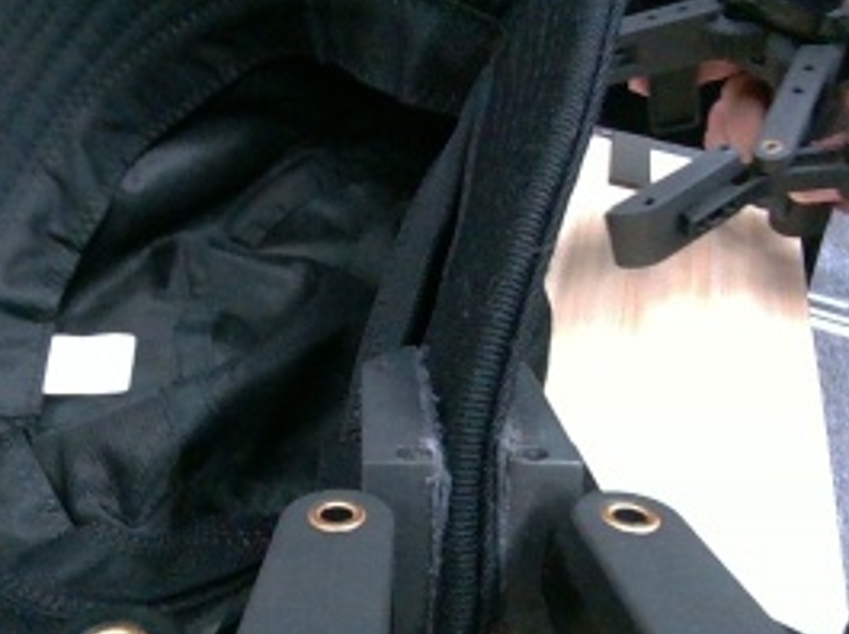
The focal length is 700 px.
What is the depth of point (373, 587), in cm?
6.0
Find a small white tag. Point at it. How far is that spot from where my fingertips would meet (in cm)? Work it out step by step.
Where the fingertips would meet: pixel (437, 408), depth: about 11.4 cm
Small white tag: pixel (88, 357), depth: about 25.1 cm
Forward = object depth - fingertip depth = 25.1 - 11.4 = 13.7 cm
Right of the fingertips: about -11.4 cm
Down from the fingertips: about -0.9 cm
Straight-line distance = sqrt(forward^2 + right^2 + down^2) = sqrt(13.7^2 + (-11.4)^2 + (-0.9)^2) = 17.8 cm
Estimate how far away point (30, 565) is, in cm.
20.0
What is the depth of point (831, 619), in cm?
21.4
